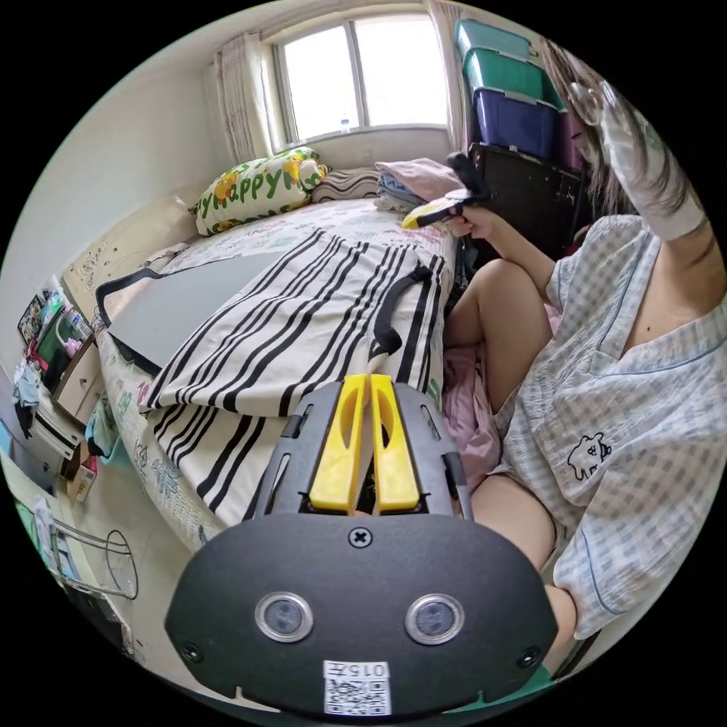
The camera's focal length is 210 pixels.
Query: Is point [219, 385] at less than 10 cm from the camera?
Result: No
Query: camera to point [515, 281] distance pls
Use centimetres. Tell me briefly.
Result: Point [515, 281] has a depth from the camera of 36.8 cm.
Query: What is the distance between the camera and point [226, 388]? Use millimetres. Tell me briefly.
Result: Looking through the camera, point [226, 388] is about 203 mm away.
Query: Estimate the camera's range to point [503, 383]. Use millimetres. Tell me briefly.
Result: Point [503, 383] appears at a camera distance of 431 mm.
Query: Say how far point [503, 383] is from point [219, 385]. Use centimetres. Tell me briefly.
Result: The real-world distance between point [503, 383] and point [219, 385] is approximately 53.3 cm.
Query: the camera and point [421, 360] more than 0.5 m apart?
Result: No
